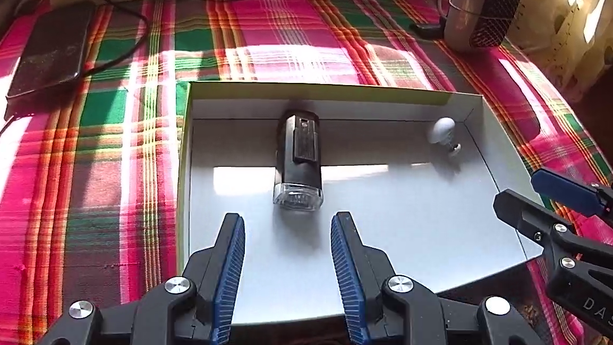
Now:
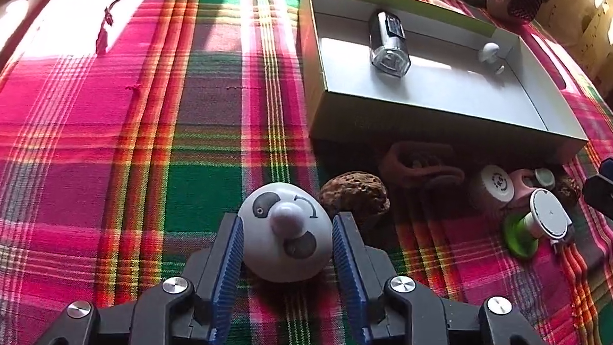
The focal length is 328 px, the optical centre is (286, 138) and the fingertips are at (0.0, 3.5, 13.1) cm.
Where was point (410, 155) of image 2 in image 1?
out of view
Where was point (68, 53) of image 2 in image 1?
out of view
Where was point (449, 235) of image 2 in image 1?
out of view
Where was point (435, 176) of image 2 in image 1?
out of view
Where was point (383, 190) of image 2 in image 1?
out of view
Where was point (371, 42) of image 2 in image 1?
[276, 164]
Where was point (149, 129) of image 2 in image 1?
[40, 323]
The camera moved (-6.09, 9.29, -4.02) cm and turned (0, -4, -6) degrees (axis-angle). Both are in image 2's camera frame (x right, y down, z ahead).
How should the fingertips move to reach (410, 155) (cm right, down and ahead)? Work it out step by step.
In image 1: out of view, so can't triangulate
Depth ≈ 16.8 cm
Right of the camera ≈ 6.7 cm
Down from the camera ≈ 0.9 cm
From the fingertips = (right, down, depth) - fingertips = (6.7, 0.9, 16.8) - (0.0, 3.5, 13.1) = (6.7, -2.6, 3.7) cm
Between the fingers? no
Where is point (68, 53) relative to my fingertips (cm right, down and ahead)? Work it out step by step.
In image 1: out of view, so can't triangulate
Depth ≈ 19.9 cm
Right of the camera ≈ -16.2 cm
Down from the camera ≈ -6.3 cm
From the fingertips = (right, down, depth) - fingertips = (-16.2, -6.3, 19.9) - (0.0, 3.5, 13.1) = (-16.2, -9.8, 6.8) cm
Between the fingers? no
